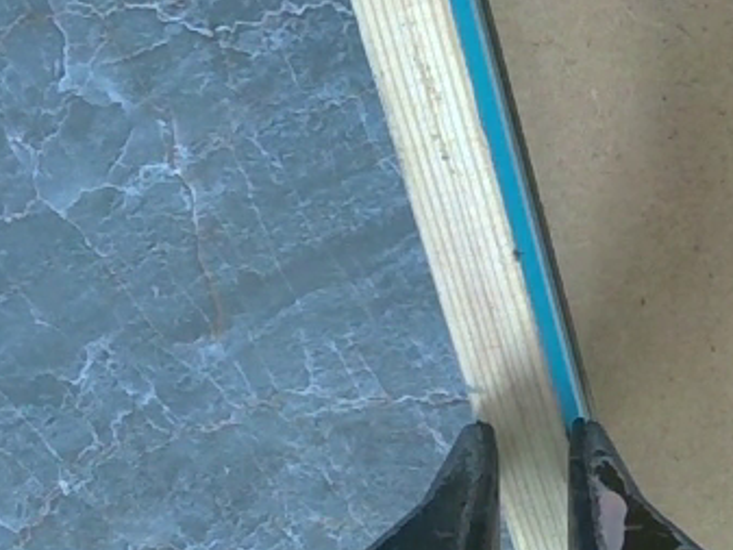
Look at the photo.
Okay, point column 351, row 440 versus point column 31, row 477: which one's closer to the camera?
Answer: point column 351, row 440
Okay, point column 233, row 64 versus point column 112, row 442: which one's closer to the camera?
Answer: point column 233, row 64
Okay, point column 257, row 440 versus point column 383, row 66: which one's closer to the camera?
Answer: point column 383, row 66
Taking depth into account, what's the distance between point column 383, row 66 and point column 249, row 11, in cm?
Answer: 3.1 centimetres
Camera distance of point column 249, row 11, in cm?
Answer: 16.4 centimetres
Report the point-to-point distance between point column 233, row 64 and point column 351, row 440. [cm]
Answer: 7.2 centimetres
